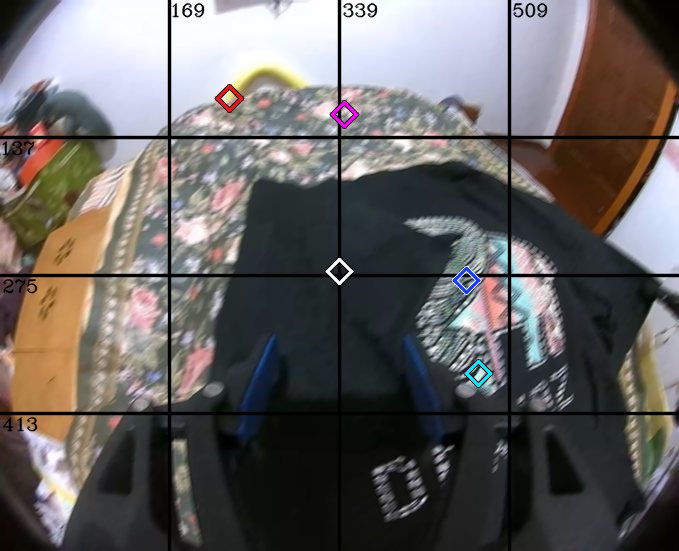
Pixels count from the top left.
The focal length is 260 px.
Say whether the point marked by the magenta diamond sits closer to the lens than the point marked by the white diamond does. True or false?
false
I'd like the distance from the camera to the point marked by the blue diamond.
Close to 161 mm.
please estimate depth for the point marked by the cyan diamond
About 129 mm.
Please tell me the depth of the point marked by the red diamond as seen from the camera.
That's 952 mm.
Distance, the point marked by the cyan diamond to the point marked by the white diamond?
Roughly 111 mm.
